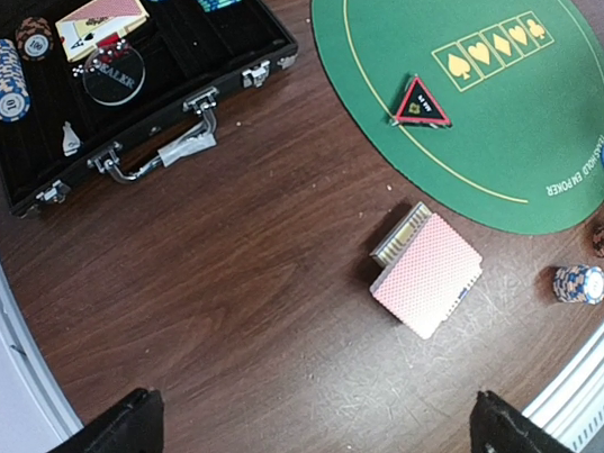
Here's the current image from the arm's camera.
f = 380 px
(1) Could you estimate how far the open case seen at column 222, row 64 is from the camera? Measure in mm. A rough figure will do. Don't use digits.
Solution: three hundred eighteen millimetres
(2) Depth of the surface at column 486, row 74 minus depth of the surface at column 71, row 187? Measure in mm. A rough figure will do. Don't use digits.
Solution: ninety-two millimetres
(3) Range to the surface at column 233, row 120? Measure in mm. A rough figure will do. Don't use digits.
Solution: three hundred thirty-nine millimetres
